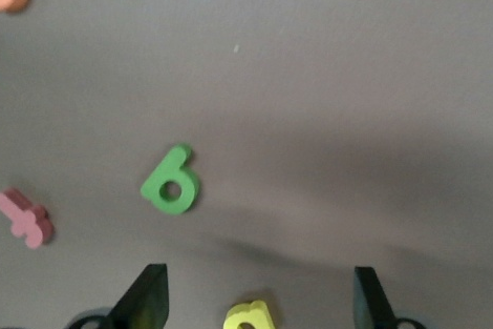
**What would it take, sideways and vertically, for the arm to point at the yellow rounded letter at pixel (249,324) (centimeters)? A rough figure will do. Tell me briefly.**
Approximately 1 cm left and 5 cm down.

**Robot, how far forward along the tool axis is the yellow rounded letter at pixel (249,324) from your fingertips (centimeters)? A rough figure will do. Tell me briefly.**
5 cm or so.

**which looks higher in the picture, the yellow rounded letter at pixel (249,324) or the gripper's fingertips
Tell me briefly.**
In the picture, the gripper's fingertips appear higher than the yellow rounded letter at pixel (249,324).

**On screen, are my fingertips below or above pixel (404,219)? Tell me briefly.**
In the photo, the fingertips are below pixel (404,219).

